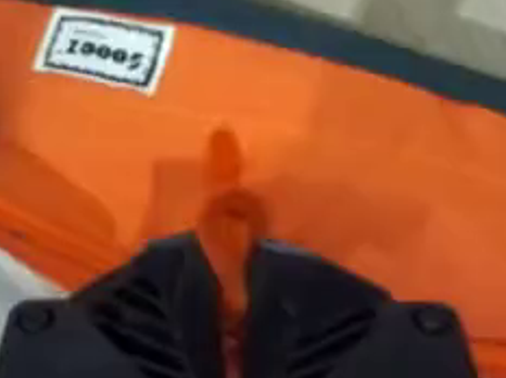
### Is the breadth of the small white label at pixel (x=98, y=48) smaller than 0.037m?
Yes

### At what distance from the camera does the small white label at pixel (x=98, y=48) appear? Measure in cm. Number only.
22.3

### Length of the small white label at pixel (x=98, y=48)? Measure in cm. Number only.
3.6

